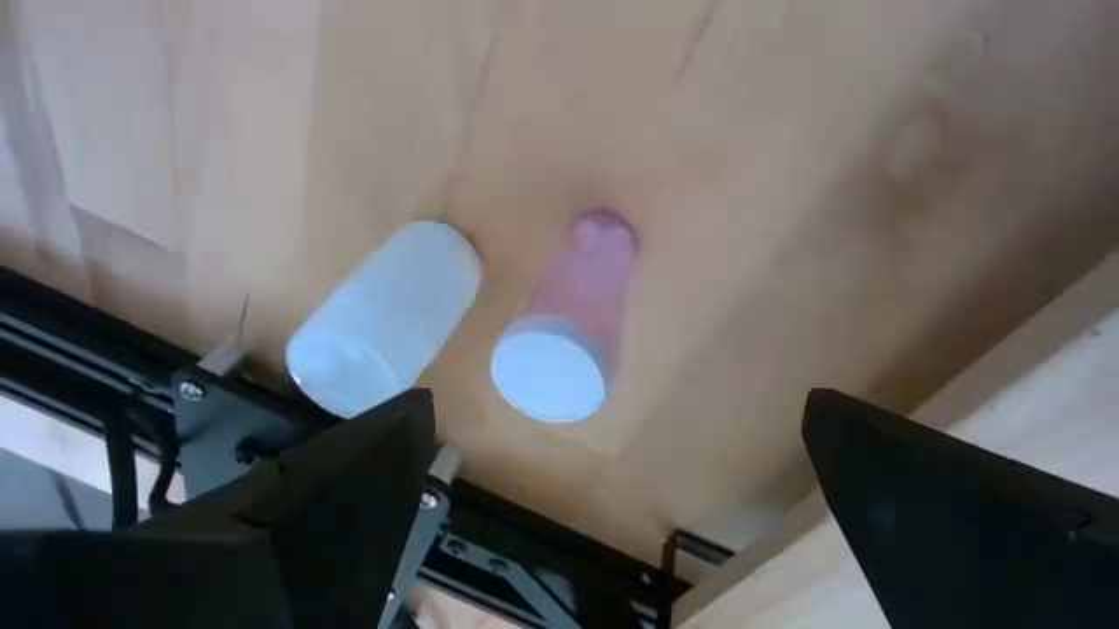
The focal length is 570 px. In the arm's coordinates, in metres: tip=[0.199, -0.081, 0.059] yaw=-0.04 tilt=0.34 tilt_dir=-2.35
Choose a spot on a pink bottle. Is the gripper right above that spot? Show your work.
Pink bottle: pixel (569, 329)
Spot straight below the gripper: (633, 350)
Error right in the picture ≈ -0.012 m
Error up in the picture ≈ 0.009 m
Picture right, in the arm's axes = (cos(yaw), sin(yaw)) = (cos(-0.04), sin(-0.04)) = (0.999, -0.040)
Picture up, in the arm's axes = (-sin(yaw), cos(yaw)) = (0.040, 0.999)
Move = error right × picture right + error up × picture up = -0.012 × (0.999, -0.040) + 0.009 × (0.040, 0.999) = (-0.012, 0.009) m
Target = tip + move = (0.199, -0.081) + (-0.012, 0.009) = (0.187, -0.072) m
Distance to move = √((-0.012)² + 0.009²) = 0.015 m
Lined up (within 0.02 m)? 0.015 < 0.02, so yes
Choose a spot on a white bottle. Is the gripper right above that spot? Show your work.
White bottle: pixel (387, 329)
Spot straight below the gripper: (633, 350)
Error right in the picture ≈ -0.064 m
Error up in the picture ≈ -0.007 m (measured parallel to the ground, though from here the point appears above the landing spot)
Picture right, in the arm's axes = (cos(yaw), sin(yaw)) = (cos(-0.04), sin(-0.04)) = (0.999, -0.040)
Picture up, in the arm's axes = (-sin(yaw), cos(yaw)) = (0.040, 0.999)
Move = error right × picture right + error up × picture up = -0.064 × (0.999, -0.040) + (-0.007) × (0.040, 0.999) = (-0.064, -0.004) m
Target = tip + move = (0.199, -0.081) + (-0.064, -0.004) = (0.135, -0.085) m
Distance to move = √((-0.064)² + (-0.004)²) = 0.064 m
Lined up (within 0.02 m)? 0.064 ≥ 0.02, so no
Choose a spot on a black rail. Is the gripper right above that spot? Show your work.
Black rail: pixel (544, 523)
Spot straight below the gripper: (633, 350)
Error right in the picture ≈ -0.040 m
Error up in the picture ≈ -0.153 m
Picture right, in the arm's axes = (cos(yaw), sin(yaw)) = (cos(-0.04), sin(-0.04)) = (0.999, -0.040)
Picture up, in the arm's axes = (-sin(yaw), cos(yaw)) = (0.040, 0.999)
Move = error right × picture right + error up × picture up = -0.040 × (0.999, -0.040) + (-0.153) × (0.040, 0.999) = (-0.046, -0.151) m
Target = tip + move = (0.199, -0.081) + (-0.046, -0.151) = (0.153, -0.232) m
Distance to move = √((-0.046)² + (-0.151)²) = 0.158 m
Lined up (within 0.02 m)? 0.158 ≥ 0.02, so no
